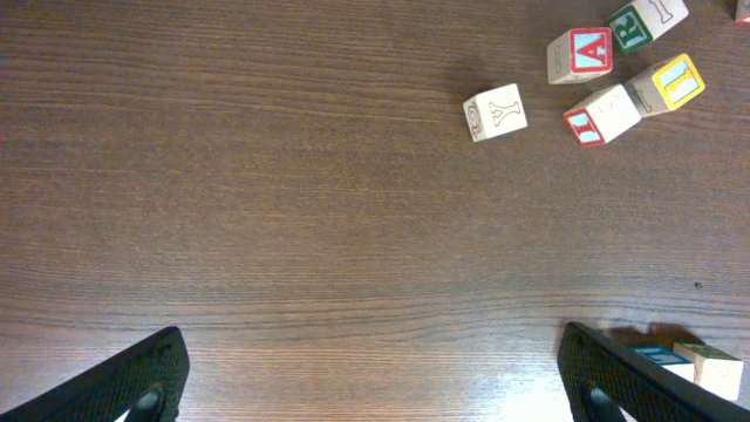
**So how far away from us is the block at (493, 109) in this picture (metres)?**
0.257

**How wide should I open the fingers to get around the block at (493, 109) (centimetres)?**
3.7

